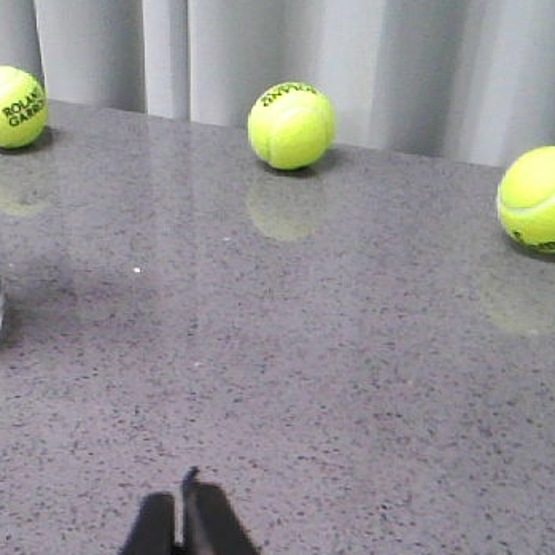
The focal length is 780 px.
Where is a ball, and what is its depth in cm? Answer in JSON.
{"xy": [290, 124], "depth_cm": 59.9}
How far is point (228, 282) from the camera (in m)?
0.50
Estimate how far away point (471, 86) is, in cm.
64.3
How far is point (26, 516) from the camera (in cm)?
34.5
